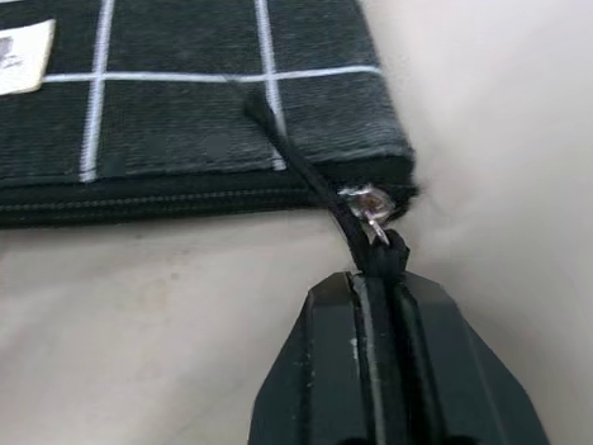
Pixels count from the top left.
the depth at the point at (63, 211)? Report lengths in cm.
It's roughly 10.3 centimeters from the lens.

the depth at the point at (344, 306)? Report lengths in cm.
It's roughly 7.5 centimeters from the lens.

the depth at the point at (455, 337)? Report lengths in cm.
It's roughly 6.7 centimeters from the lens.

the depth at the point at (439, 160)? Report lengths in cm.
It's roughly 11.6 centimeters from the lens.

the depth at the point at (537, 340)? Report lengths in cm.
It's roughly 9.3 centimeters from the lens.

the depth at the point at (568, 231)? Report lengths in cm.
It's roughly 10.5 centimeters from the lens.

